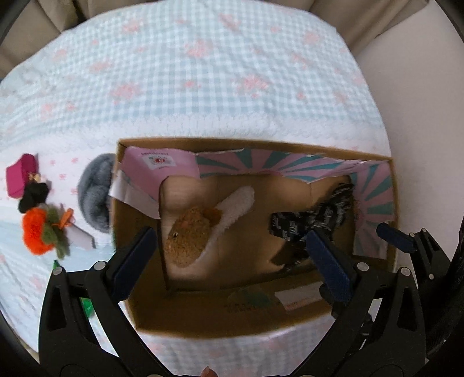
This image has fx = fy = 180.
From this vantage point, how far off is the pink-lined cardboard box seen at (x=261, y=315) in millimeters? -> approximately 133mm
Quick check: the brown plush toy seen at (x=188, y=234) wider than 17mm? -> yes
Say the depth of the brown plush toy seen at (x=188, y=234). Answer in millimeters. -> approximately 166mm
I want to know how far the pink-lined cardboard box seen at (x=261, y=315) is from the brown plush toy seen at (x=188, y=234). Answer in millimeters. -> approximately 109mm
